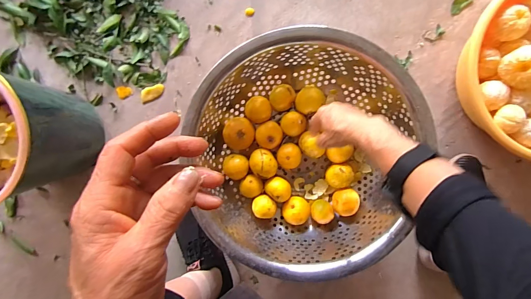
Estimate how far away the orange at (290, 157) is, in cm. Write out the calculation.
Edges: (289, 142), (289, 169)
Physical size ~ 5.5 cm
Size in the image = 169 - 142 = 27 px
Focal length ~ 300 px
Distance = focal length * physical size / size in the image = 300 * 5.5 / 27 = 61.1 cm
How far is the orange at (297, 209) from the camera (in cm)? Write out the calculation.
Edges: (296, 196), (296, 225)
Physical size ~ 6.1 cm
Size in the image = 225 - 196 = 29 px
Distance = focal length * physical size / size in the image = 300 * 6.1 / 29 = 63.1 cm
